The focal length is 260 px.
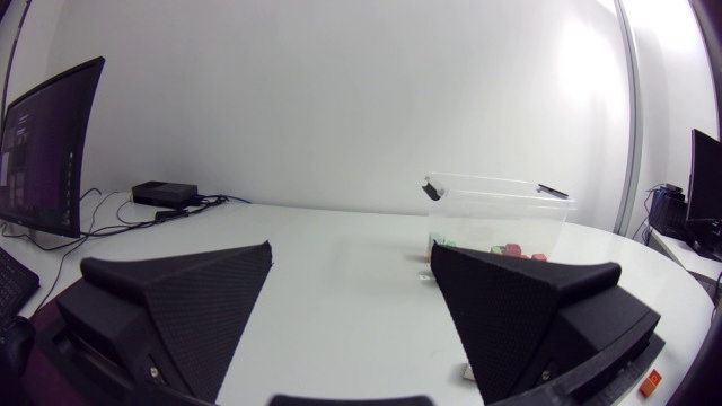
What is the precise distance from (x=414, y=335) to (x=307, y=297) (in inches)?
6.77

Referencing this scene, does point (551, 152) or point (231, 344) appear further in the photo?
point (551, 152)

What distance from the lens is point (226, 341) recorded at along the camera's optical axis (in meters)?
0.060

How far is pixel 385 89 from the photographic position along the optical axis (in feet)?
2.421

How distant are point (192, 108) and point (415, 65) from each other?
769 mm

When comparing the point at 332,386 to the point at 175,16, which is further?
the point at 175,16

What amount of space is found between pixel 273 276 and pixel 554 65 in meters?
1.165

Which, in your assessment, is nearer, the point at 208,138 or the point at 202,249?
the point at 202,249

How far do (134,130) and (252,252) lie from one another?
3.708 ft

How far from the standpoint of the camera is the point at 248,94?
744 millimetres

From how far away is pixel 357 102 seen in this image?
74.8 cm

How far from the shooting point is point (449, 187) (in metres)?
0.517

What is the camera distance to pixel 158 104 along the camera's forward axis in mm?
747

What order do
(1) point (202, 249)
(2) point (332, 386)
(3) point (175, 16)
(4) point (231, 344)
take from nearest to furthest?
(4) point (231, 344) → (2) point (332, 386) → (1) point (202, 249) → (3) point (175, 16)

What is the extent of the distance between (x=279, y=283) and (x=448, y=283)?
1.203 ft

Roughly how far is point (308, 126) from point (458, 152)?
0.485 metres

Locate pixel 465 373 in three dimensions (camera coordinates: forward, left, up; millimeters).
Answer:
(211, -132, -218)

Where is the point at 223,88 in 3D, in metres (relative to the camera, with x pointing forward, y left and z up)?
(0.739, 0.423, 0.319)

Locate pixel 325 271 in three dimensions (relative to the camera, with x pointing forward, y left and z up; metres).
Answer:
(0.448, 0.046, -0.160)

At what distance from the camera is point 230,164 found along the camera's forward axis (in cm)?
79.2

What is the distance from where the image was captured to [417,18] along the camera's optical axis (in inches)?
26.87

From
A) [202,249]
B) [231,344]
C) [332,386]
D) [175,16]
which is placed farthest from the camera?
[175,16]

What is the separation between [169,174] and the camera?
0.803 m
